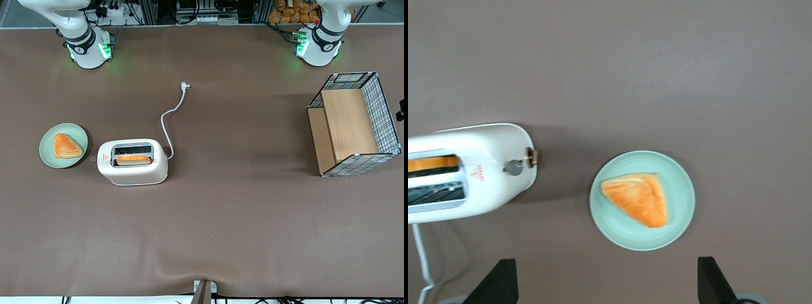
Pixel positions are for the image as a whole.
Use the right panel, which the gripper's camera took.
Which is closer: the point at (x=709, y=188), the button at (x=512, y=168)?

The button at (x=512, y=168)

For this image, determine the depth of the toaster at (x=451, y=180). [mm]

About 469 mm

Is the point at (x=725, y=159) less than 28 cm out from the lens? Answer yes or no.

No

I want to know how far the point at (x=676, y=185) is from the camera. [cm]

About 59.0 cm

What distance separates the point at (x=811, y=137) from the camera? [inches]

About 22.1 in

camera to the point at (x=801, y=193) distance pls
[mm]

About 579 mm

